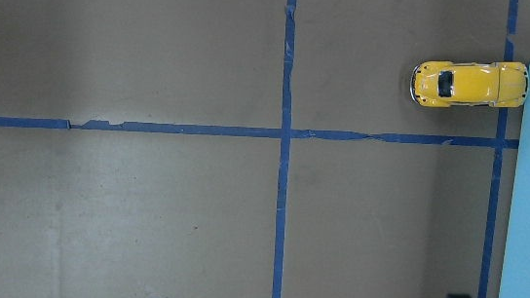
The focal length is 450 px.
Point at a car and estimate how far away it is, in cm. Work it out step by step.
Pixel: (440, 83)
Edge pixels: (410, 84), (527, 84)
Apparent size = 527 - 410 = 117 px
Real size: about 11.8 cm
Depth = focal length * real size / apparent size = 450 * 11.8 / 117 = 45.4 cm
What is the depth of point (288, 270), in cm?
51.4
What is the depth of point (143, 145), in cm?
49.3
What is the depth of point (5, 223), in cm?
49.8
